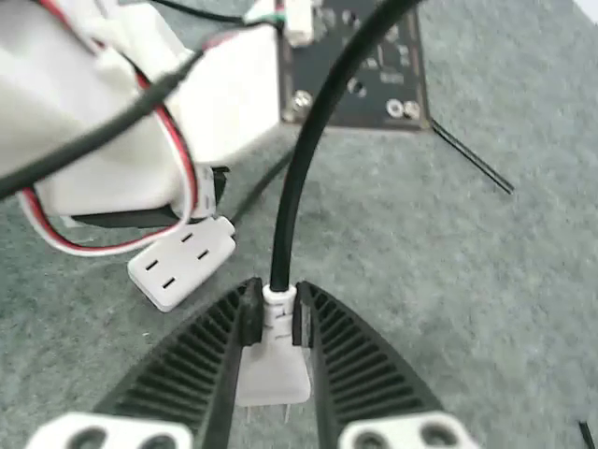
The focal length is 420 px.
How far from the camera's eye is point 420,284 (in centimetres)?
26.8

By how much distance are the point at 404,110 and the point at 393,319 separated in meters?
0.184

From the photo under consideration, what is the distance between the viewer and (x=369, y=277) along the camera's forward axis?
0.857ft

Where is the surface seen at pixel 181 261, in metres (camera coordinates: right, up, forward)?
(-0.057, -0.020, 0.214)

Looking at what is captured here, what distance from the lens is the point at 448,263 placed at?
27.6cm

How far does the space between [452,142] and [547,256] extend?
102 millimetres

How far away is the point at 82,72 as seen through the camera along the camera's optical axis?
0.319ft

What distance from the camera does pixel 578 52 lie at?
1.187 ft

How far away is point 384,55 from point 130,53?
63 mm

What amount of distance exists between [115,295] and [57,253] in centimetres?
3.7

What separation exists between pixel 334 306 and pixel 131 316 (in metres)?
0.145

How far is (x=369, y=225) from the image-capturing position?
0.271m

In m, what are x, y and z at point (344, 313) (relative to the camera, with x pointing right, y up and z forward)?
(0.013, -0.025, 0.115)

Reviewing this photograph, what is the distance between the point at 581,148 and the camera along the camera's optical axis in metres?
0.331

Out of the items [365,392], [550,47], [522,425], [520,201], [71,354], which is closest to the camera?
[365,392]

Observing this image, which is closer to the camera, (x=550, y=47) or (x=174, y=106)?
(x=174, y=106)

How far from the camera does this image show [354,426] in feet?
0.245

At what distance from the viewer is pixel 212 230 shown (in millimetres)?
226

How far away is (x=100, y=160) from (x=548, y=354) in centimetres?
28.8

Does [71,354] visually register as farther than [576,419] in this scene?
No

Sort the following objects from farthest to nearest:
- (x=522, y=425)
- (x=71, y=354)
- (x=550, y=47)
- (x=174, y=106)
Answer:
(x=550, y=47), (x=522, y=425), (x=71, y=354), (x=174, y=106)

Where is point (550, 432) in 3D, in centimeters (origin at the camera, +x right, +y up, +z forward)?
(15.8, -13.1, 26.1)

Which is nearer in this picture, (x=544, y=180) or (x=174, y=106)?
(x=174, y=106)
